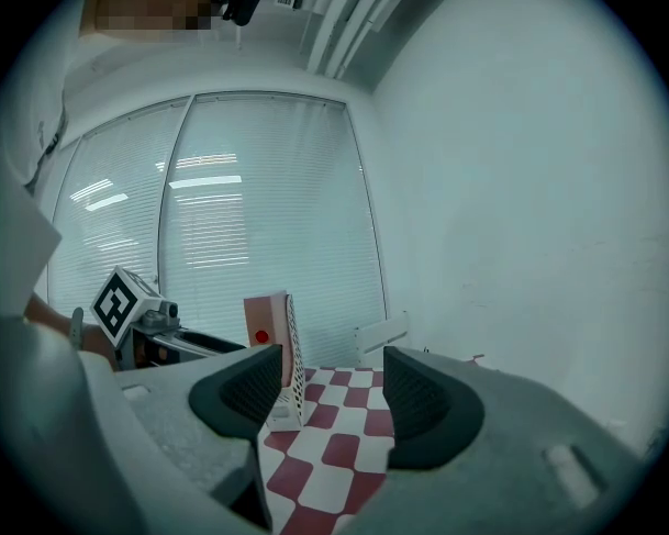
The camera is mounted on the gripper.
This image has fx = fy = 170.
<question>Give me the depth of the surface at [443, 279]. I need it in centimeters. Spell it out.</question>
<answer>eighty-four centimetres</answer>
<question>Tell me: the surface at [298, 400] or the surface at [403, 356], which is nearer the camera?</question>
<answer>the surface at [403, 356]</answer>
<question>between the surface at [386, 257] and the surface at [332, 323] which is further from camera</question>
<answer>the surface at [386, 257]</answer>
<question>What's the 3D distance the surface at [298, 400] to the surface at [411, 186]? I need it in centimeters. Spell it out.</question>
<answer>one hundred twenty-one centimetres</answer>
